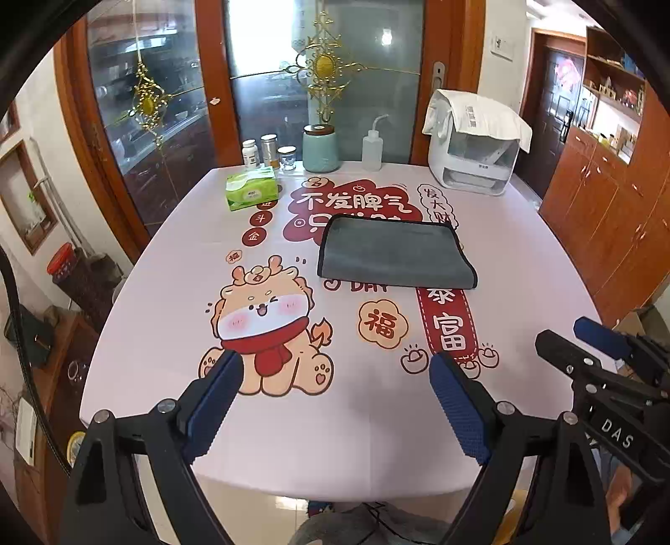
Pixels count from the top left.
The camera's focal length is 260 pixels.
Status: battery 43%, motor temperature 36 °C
### Work out whether the folded grey black-edged towel at pixel x=396, y=255 or the spot at x=274, y=482 is the more distant one.
The folded grey black-edged towel at pixel x=396, y=255

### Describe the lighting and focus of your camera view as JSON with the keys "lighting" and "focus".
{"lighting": "bright indoor", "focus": "mostly sharp"}

### the depth at the pink cartoon-printed desk at pixel x=377, y=419?
12.1 inches

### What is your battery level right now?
43%

### Between the spot at x=405, y=489 and the spot at x=494, y=435, what's closest to the camera?
The spot at x=494, y=435

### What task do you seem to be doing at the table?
Possibly folding a grey cloth

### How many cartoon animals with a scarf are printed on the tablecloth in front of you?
There is one cartoon animal wearing a scarf.

